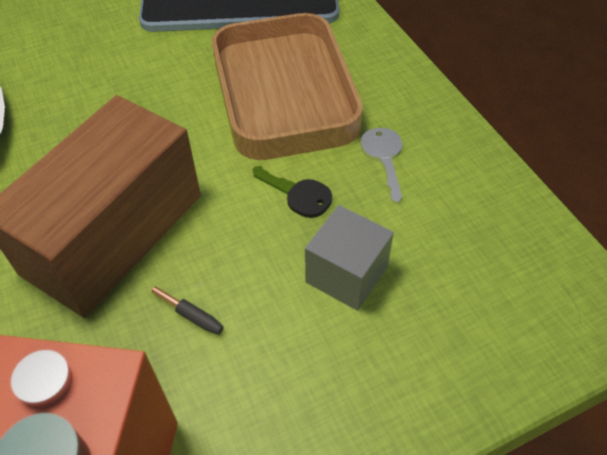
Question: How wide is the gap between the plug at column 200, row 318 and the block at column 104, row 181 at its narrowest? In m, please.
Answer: 0.02

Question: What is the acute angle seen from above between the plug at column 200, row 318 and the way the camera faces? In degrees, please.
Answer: 56

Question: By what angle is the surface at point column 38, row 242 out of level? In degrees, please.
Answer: 0

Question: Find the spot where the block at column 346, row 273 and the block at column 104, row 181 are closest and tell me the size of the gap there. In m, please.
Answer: 0.08

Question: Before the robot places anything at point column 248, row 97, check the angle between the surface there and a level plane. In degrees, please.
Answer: 0

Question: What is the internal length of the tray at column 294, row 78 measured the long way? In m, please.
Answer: 0.11

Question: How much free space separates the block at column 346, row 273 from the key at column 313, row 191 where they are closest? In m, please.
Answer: 0.02

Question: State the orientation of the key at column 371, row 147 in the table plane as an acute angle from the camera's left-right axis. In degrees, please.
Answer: 74

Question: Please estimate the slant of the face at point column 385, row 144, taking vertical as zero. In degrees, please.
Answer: 90

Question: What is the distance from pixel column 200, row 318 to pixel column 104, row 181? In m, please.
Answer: 0.08

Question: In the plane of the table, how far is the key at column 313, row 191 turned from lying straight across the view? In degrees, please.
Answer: 34

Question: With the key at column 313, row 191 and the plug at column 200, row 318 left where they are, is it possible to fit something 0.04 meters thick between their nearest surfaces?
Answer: Yes

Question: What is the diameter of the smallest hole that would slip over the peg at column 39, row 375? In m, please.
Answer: 0.02

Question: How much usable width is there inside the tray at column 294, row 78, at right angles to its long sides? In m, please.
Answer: 0.07

